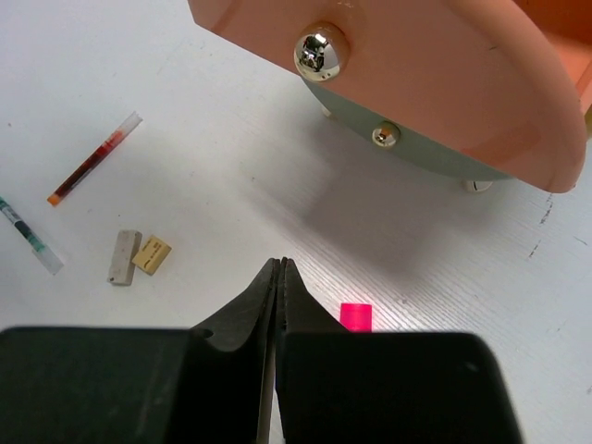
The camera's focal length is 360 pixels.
Depth-wise, of pixel (315,235) and pixel (237,126), the nearer is pixel (315,235).
A straight line from pixel (576,293) to pixel (396,270) would be 13.9 centimetres long.
Straight-line distance, pixel (237,126) to pixel (182,259): 15.6 centimetres.
Between pixel (182,259) and pixel (67,166), the nearer to the camera turns out to be pixel (182,259).
From the lens, pixel (309,243) is about 33.7 centimetres away.
